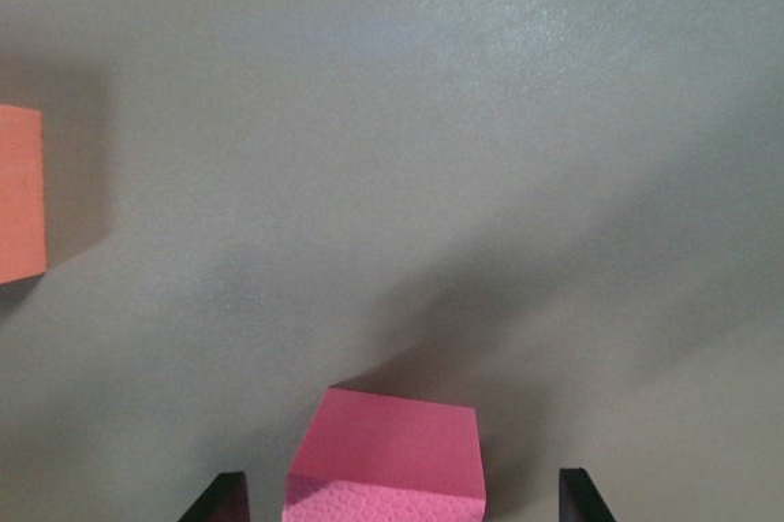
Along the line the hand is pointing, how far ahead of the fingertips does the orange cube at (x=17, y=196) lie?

1.2 inches

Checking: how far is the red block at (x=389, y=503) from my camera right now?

5.8 inches

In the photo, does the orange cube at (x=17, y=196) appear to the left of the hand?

yes

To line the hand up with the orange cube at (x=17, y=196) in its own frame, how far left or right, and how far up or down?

left 5.4 inches, up 3.5 inches

